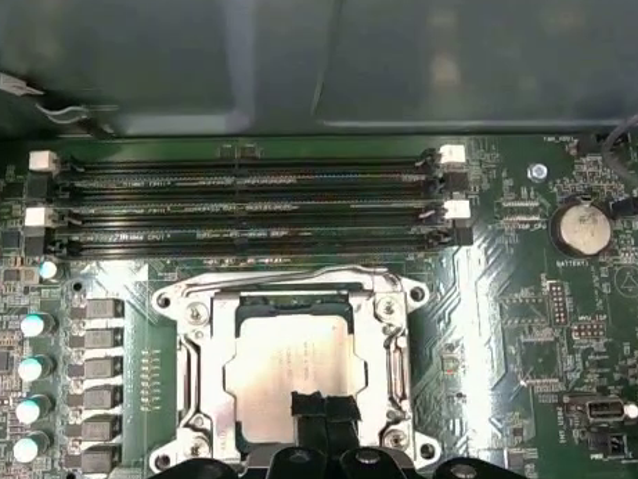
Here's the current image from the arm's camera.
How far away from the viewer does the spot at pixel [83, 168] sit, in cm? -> 20.4
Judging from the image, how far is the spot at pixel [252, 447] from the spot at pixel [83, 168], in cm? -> 12.0
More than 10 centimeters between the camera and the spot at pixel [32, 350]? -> yes
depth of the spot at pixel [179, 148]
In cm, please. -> 21.1
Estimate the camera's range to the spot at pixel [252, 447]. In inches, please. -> 7.6
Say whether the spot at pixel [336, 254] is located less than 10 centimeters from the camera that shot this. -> no
